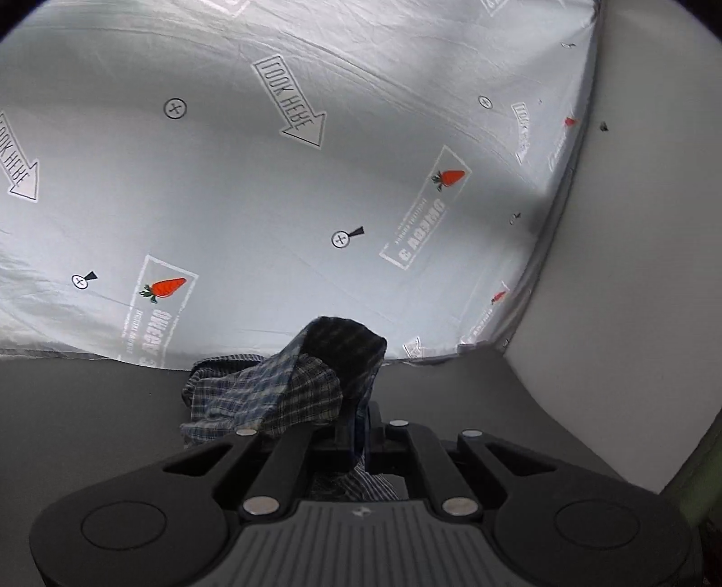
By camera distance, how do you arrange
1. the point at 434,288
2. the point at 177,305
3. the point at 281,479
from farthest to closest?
the point at 434,288, the point at 177,305, the point at 281,479

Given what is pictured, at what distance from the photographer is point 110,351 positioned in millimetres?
429

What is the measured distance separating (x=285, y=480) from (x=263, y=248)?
41.7cm

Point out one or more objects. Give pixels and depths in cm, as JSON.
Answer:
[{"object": "white wall", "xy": [640, 225], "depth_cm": 61.9}, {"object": "white printed sheet", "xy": [315, 180], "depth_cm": 42.3}]

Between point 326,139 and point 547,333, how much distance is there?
2.613 ft

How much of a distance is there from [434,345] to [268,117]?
0.665 m

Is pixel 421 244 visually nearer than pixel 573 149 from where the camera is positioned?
Yes

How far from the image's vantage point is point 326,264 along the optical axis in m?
0.503

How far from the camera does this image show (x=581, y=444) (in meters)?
0.741

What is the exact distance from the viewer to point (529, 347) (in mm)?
914

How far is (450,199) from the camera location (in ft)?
1.786

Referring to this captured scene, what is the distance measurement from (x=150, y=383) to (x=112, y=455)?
15.7cm

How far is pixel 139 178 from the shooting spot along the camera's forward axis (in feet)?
1.035

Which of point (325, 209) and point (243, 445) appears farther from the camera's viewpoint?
point (325, 209)

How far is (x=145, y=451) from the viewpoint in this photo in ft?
1.140

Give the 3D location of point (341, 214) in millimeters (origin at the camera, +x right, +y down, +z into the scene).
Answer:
(-27, -166, 465)

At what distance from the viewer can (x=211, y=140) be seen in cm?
33.8

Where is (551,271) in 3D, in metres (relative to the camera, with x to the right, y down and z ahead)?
(0.559, -0.169, 0.860)
